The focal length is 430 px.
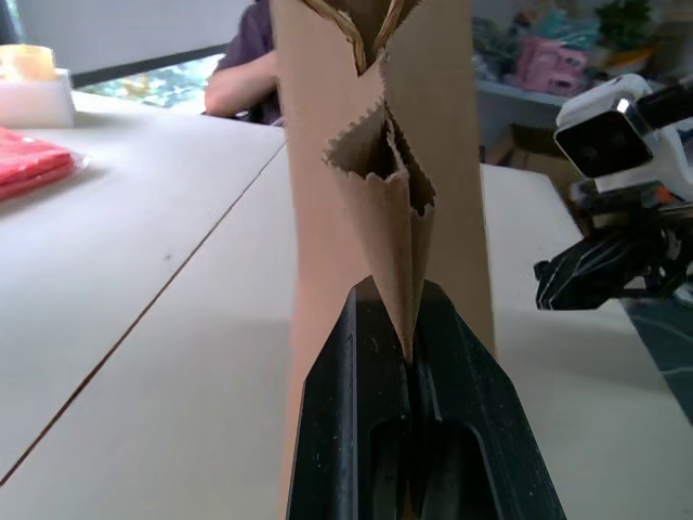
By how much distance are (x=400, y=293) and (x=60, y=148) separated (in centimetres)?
52.3

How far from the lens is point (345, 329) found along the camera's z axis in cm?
6.7

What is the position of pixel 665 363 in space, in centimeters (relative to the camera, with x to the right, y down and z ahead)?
(25.4, 8.2, 33.7)

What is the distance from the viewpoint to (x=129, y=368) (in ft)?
0.867

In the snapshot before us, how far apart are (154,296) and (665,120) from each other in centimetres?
34.4

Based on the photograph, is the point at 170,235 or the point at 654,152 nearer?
the point at 654,152

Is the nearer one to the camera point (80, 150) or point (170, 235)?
point (170, 235)

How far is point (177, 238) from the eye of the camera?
39.2 centimetres

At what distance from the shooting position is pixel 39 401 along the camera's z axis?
0.784 feet

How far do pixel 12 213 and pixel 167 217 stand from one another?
0.448 ft

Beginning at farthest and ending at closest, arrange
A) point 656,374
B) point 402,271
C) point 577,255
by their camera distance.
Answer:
point 656,374, point 577,255, point 402,271

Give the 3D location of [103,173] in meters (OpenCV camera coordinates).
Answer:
(-0.275, -0.099, 0.479)

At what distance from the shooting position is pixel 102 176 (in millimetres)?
474

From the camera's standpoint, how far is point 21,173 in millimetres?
407

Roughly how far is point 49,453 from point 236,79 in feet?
2.839

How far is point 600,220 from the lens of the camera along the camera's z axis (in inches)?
9.28

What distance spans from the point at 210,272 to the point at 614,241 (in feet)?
0.945

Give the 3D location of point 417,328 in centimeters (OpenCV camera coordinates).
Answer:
(1.1, 1.1, 6.7)

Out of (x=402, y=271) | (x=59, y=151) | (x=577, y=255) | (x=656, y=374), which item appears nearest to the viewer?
(x=402, y=271)

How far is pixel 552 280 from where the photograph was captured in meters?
0.205

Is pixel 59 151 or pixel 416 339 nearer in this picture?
pixel 416 339

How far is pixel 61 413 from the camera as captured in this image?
236 millimetres

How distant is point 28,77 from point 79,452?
51.9cm
